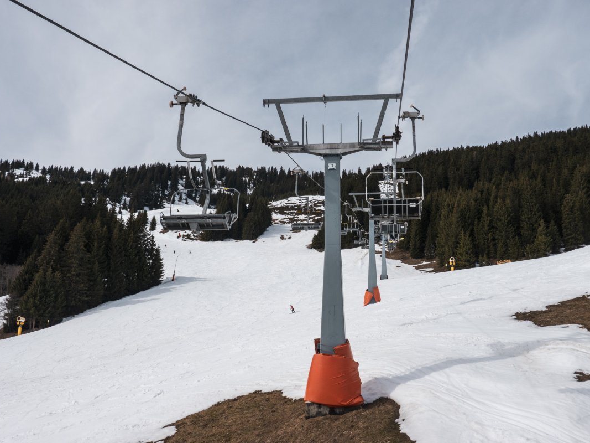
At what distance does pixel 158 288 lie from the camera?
4404cm

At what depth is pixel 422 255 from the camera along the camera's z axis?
229ft

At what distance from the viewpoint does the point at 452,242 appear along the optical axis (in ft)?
192

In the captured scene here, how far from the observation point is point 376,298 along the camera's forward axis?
890 inches

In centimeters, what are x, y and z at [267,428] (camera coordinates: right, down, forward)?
(-52, 394, 684)

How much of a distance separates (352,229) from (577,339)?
20.9 meters

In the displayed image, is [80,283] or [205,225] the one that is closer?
[205,225]

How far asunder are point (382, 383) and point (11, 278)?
73.0 metres

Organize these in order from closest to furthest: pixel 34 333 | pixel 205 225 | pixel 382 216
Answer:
pixel 205 225 < pixel 382 216 < pixel 34 333

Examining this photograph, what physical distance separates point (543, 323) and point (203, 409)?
1130cm

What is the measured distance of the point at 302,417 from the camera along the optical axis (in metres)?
6.80

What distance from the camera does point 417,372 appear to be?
313 inches

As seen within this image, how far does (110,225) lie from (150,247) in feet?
63.1

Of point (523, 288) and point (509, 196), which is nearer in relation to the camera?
point (523, 288)

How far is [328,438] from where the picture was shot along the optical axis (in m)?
5.81

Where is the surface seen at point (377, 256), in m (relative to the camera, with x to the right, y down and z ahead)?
(13.74, 5.82, 58.91)

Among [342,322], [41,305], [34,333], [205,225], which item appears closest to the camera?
[342,322]

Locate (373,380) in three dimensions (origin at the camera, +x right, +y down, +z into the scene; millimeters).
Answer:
(1748, 3518, 7864)

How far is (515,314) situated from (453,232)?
161 feet

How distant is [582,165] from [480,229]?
34.7 meters

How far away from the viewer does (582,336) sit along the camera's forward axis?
31.7ft

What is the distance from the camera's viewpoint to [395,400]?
664cm

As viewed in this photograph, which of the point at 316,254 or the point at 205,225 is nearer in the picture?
the point at 205,225
